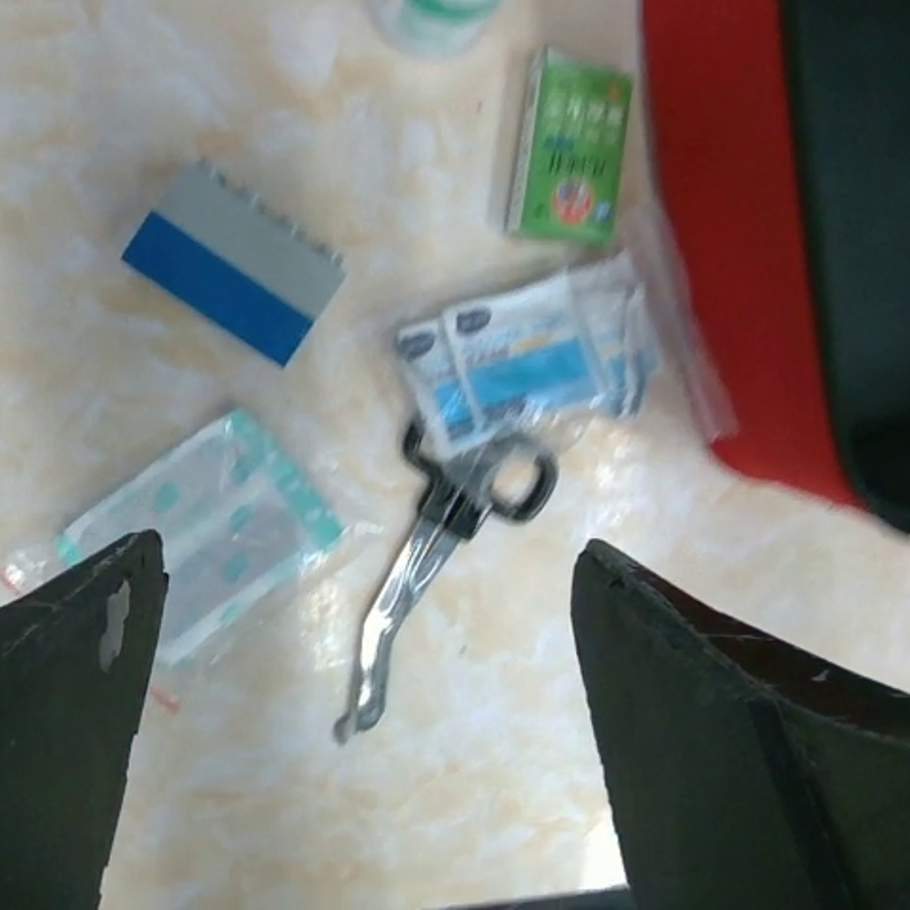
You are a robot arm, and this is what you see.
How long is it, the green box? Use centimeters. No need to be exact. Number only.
6
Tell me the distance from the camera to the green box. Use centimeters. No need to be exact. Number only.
28
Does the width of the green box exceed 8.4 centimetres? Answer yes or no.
no
